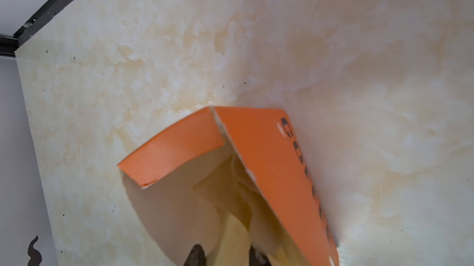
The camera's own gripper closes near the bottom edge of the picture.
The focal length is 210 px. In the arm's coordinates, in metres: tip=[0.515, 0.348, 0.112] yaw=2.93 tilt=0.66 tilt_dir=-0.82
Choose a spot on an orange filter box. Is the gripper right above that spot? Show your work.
Orange filter box: at (175, 149)
Spot straight below the gripper: (284, 188)
Gap right in the picture ≈ -0.010 m
Gap up in the picture ≈ 0.047 m
Picture right, in the arm's axes = (cos(yaw), sin(yaw)) = (cos(2.93), sin(2.93)) = (-0.978, 0.210)
Picture up, in the arm's axes = (-sin(yaw), cos(yaw)) = (-0.210, -0.978)
Move = gap right × picture right + gap up × picture up = -0.010 × (-0.978, 0.210) + 0.047 × (-0.210, -0.978) = (0.000, -0.048) m
Target = tip + move = (0.515, 0.348) + (0.000, -0.048) = (0.515, 0.300) m
Distance to move = √(0.000² + (-0.048)²) = 0.048 m
Lined up (within 0.02 m)? 0.048 ≥ 0.02, so no
